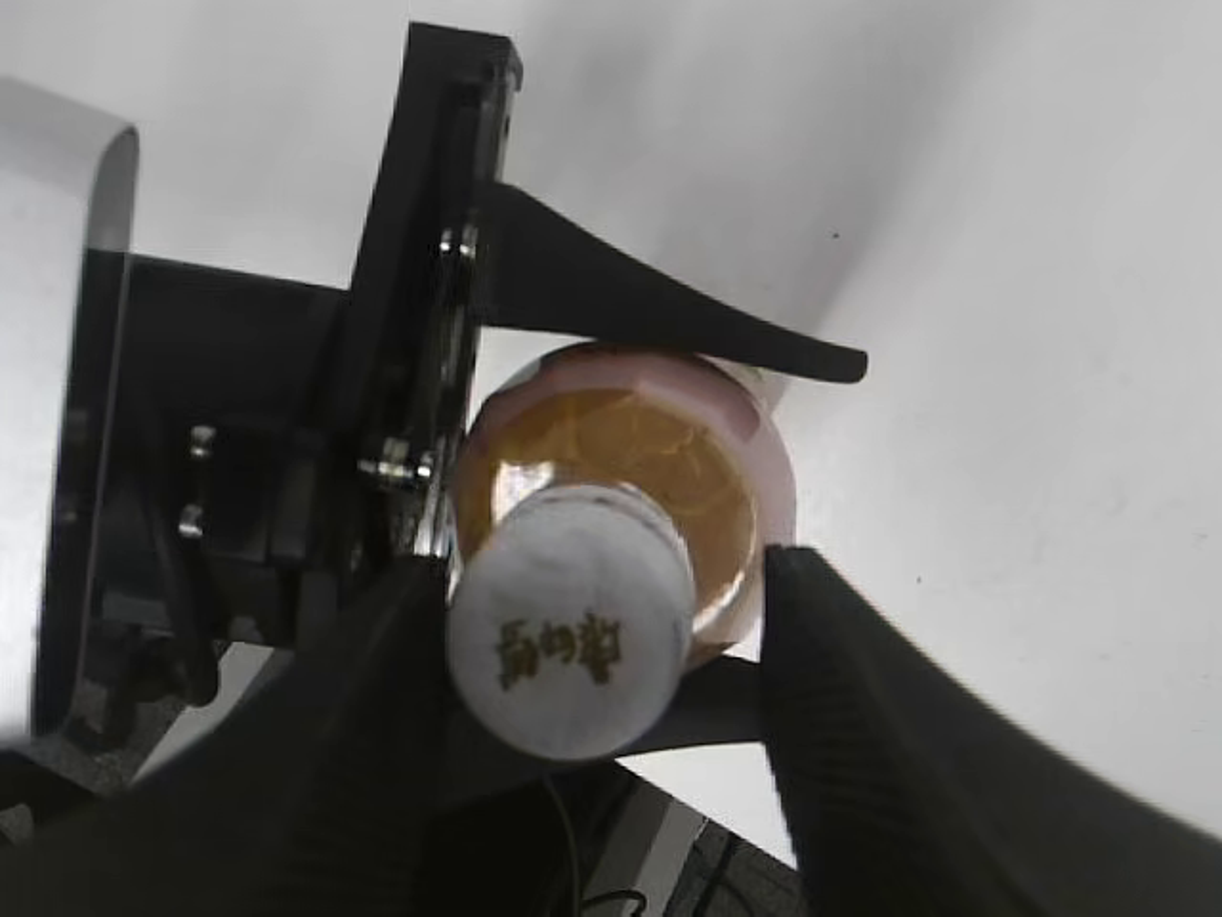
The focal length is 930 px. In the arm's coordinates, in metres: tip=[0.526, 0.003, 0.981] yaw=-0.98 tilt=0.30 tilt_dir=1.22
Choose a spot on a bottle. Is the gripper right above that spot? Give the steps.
Bottle: pixel (579, 648)
Spot straight below the gripper: (606, 620)
Offset right in the image ~ -0.001 m
Offset up in the image ~ 0.002 m
Image right, in the arm's axes = (cos(yaw), sin(yaw)) = (cos(-0.98), sin(-0.98)) = (0.557, -0.830)
Image up, in the arm's axes = (-sin(yaw), cos(yaw)) = (0.830, 0.557)
Move = offset right * image right + offset up * image up = -0.001 * (0.557, -0.830) + 0.002 * (0.830, 0.557) = (0.001, 0.002) m
Target = tip + move = (0.526, 0.003) + (0.001, 0.002) = (0.527, 0.005) m
Length of the move = sqrt(0.001**2 + 0.002**2) = 0.002 m
Lined up (within 0.02 m)? 0.002 < 0.02, so yes
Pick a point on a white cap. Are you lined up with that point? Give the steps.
White cap: pixel (575, 602)
Spot straight below the gripper: (606, 620)
Offset right in the image ~ -0.001 m
Offset up in the image ~ 0.008 m
Image right, in the arm's axes = (cos(yaw), sin(yaw)) = (cos(-0.98), sin(-0.98)) = (0.557, -0.830)
Image up, in the arm's axes = (-sin(yaw), cos(yaw)) = (0.830, 0.557)
Move = offset right * image right + offset up * image up = -0.001 * (0.557, -0.830) + 0.008 * (0.830, 0.557) = (0.006, 0.005) m
Target = tip + move = (0.526, 0.003) + (0.006, 0.005) = (0.532, 0.008) m
Length of the move = sqrt(0.006**2 + 0.005**2) = 0.008 m
Lined up (within 0.02 m)? 0.008 < 0.02, so yes
